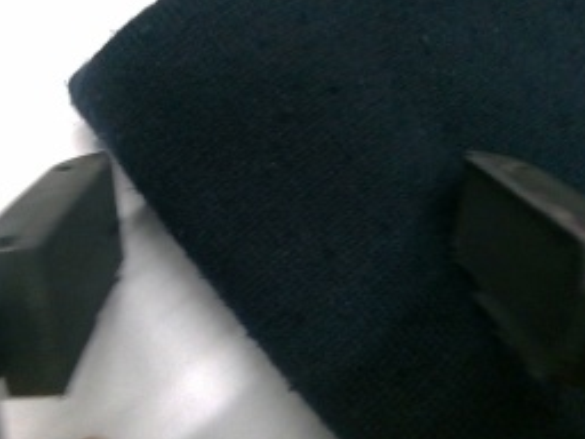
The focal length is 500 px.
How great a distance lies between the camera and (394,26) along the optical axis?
0.128 meters

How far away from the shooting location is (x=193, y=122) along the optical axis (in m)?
0.105

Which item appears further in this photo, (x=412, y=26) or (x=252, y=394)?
(x=412, y=26)

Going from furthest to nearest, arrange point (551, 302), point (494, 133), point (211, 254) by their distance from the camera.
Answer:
point (494, 133) → point (211, 254) → point (551, 302)

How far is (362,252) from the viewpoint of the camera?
10.6 centimetres

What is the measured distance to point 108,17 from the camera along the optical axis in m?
0.123

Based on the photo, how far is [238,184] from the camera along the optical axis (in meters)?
0.106

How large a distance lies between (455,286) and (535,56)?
79 mm

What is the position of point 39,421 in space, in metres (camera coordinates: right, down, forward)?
(-0.047, 0.038, 0.089)

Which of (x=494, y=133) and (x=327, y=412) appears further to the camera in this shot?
(x=494, y=133)

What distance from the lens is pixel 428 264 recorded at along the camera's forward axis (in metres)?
0.107

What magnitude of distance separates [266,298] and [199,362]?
0.019 m

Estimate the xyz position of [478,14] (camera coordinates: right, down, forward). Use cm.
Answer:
(5.2, -5.7, 14.1)

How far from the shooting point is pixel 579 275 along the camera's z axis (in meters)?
0.073

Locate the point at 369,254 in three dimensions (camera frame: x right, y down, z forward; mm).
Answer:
(16, 7, 106)

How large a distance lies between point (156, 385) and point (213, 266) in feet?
0.085

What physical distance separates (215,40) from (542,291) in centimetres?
7.9

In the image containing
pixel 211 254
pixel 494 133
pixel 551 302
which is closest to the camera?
pixel 551 302

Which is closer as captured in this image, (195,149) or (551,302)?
(551,302)

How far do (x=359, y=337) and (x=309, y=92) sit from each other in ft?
0.181

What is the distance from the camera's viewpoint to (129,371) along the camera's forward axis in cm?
9.7

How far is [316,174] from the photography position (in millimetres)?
110

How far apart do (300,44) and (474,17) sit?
0.057 m
